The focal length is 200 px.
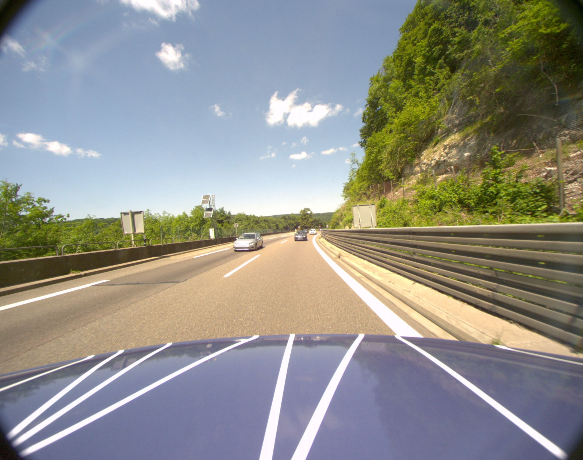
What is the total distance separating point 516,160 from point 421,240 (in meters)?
10.6

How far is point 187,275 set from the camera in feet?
26.6

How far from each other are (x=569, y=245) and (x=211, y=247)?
21307 mm

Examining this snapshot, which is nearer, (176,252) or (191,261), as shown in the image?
(191,261)

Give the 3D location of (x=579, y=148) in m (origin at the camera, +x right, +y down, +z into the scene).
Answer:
(11.33, -3.30, 8.08)

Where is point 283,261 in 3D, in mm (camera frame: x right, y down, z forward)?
(-472, 1559, 10924)

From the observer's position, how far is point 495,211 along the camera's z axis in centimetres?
632

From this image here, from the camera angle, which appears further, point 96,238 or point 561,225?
point 96,238

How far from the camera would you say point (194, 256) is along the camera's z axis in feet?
47.7

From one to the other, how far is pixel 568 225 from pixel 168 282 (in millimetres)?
10702

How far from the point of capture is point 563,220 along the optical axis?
187 inches

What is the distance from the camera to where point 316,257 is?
12060 mm

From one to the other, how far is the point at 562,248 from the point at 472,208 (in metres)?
7.20

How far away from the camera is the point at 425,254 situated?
14.9 feet

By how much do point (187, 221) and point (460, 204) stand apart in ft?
99.1

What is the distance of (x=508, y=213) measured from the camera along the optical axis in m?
5.86

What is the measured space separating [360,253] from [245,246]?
920 centimetres

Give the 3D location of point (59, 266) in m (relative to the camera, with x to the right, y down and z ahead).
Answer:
(-8.47, 1.25, 7.45)

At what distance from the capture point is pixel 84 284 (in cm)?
712

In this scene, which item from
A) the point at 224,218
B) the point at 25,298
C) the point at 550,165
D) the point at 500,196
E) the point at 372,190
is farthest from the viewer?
the point at 224,218

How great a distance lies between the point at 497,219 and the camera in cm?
659

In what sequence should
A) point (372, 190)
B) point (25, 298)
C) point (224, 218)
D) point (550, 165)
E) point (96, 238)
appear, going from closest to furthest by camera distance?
point (25, 298)
point (550, 165)
point (96, 238)
point (372, 190)
point (224, 218)
